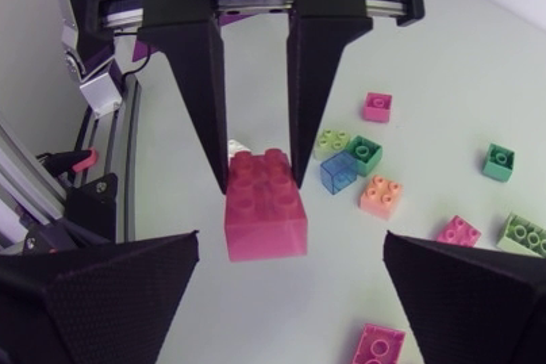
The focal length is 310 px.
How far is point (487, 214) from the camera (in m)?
0.259
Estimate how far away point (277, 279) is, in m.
0.255
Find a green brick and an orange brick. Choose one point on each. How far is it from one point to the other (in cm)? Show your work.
Green brick: at (525, 238), depth ~ 21.7 cm
Orange brick: at (383, 192), depth ~ 27.8 cm
Difference in the image plane ~ 13.4 cm
Depth difference = 27.8 - 21.7 = 6.1 cm
Total distance = sqrt(difference in the image plane**2 + depth difference**2) = sqrt(13.4**2 + 6.1**2) = 14.7 cm
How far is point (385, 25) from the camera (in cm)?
54.9
